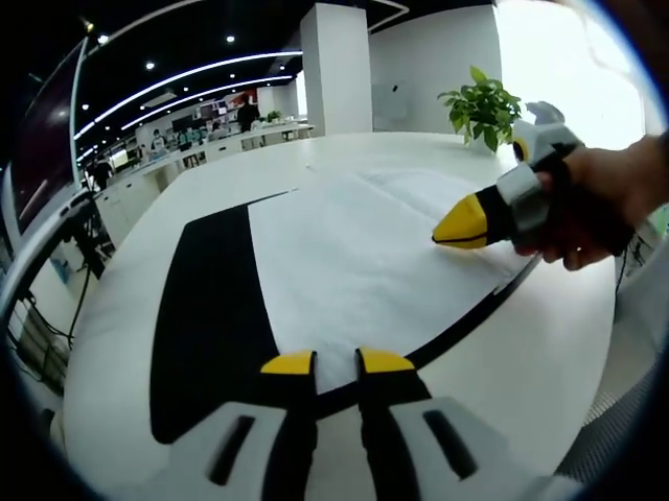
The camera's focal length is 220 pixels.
Operator: From pixel (200, 217), how far is pixel (457, 127) (centimeters)? Just the number.
Robot: 98.9
Operator: Which would the camera see as farther away: pixel (399, 141) or pixel (456, 378)?
Robot: pixel (399, 141)
Operator: Order pixel (457, 127) and pixel (447, 348) by distance to the camera: which is closest?
Robot: pixel (447, 348)
